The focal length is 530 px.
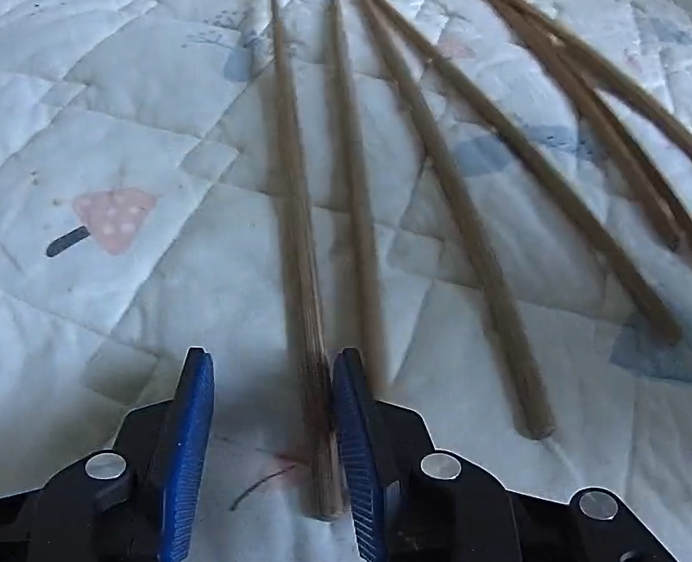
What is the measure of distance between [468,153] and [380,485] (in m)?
0.147

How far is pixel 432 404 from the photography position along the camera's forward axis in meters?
0.136

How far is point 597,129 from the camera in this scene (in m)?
0.215

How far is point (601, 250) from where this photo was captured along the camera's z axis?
17.4 cm

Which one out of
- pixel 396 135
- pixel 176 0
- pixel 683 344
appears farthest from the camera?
pixel 176 0

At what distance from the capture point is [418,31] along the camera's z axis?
23.4cm

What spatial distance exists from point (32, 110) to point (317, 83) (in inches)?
4.60

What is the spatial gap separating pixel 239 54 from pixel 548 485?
0.652 ft

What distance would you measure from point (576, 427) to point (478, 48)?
0.613 feet

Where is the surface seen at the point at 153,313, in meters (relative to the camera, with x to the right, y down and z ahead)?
(-0.052, 0.009, 0.137)

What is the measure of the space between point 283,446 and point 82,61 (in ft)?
0.596

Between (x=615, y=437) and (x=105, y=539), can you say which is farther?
(x=615, y=437)

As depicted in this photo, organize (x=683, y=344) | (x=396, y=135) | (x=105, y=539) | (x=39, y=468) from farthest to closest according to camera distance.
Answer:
(x=396, y=135), (x=683, y=344), (x=39, y=468), (x=105, y=539)

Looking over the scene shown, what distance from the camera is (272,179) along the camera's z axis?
0.561 ft

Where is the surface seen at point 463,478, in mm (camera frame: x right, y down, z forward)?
(18, 30, 75)

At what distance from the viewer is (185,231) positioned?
154 millimetres

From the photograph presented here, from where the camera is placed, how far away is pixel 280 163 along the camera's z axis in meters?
0.176

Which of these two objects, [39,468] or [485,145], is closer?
[39,468]

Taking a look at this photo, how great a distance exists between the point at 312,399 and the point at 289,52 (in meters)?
0.155

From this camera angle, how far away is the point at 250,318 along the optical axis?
0.464 ft

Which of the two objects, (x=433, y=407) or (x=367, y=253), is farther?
(x=367, y=253)

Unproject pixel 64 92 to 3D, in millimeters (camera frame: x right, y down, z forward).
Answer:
(-112, -75, 182)

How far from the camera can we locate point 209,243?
0.502 ft
